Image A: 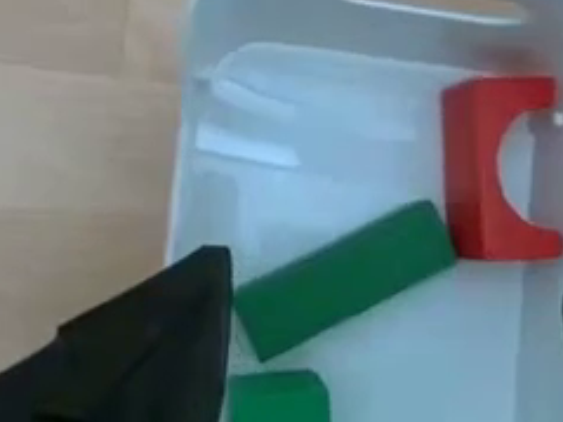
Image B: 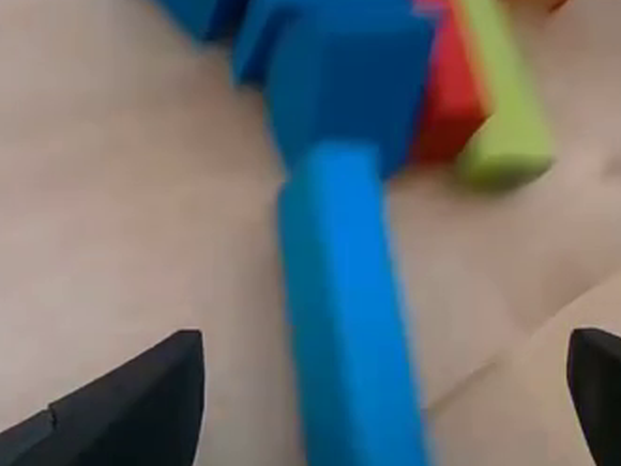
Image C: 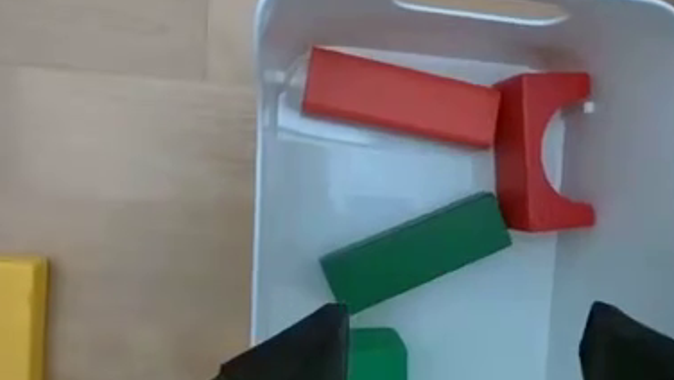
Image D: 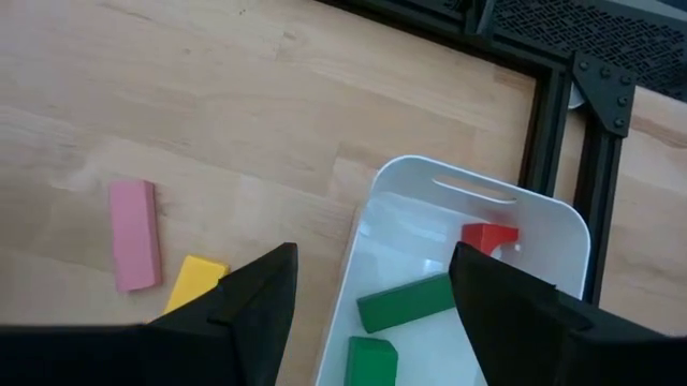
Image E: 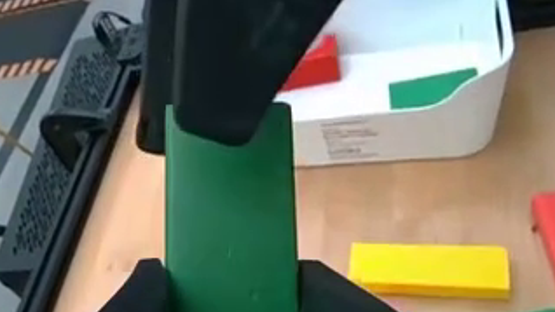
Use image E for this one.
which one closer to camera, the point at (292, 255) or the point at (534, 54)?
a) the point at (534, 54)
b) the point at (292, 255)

b)

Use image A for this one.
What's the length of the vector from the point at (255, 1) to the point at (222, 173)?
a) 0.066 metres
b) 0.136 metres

a)

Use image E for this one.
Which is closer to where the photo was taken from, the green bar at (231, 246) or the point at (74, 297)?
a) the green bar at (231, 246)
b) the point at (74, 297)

a)

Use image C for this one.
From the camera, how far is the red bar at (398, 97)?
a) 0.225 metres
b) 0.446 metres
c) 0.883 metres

a)

